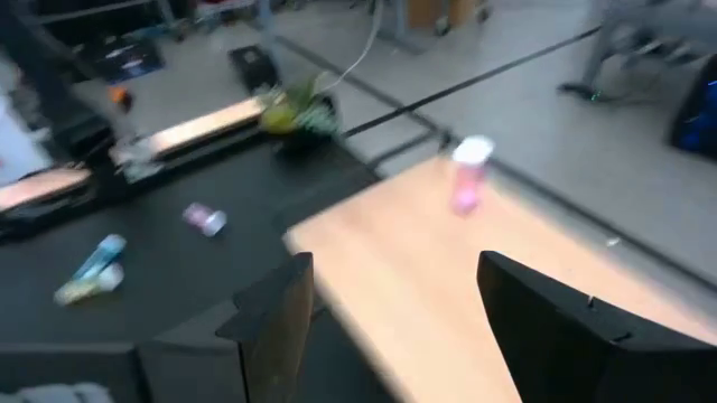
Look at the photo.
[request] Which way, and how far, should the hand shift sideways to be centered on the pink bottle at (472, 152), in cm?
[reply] 8.2 centimeters right, more or less.
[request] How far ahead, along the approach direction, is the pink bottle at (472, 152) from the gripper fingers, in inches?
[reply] It's 7.9 inches.
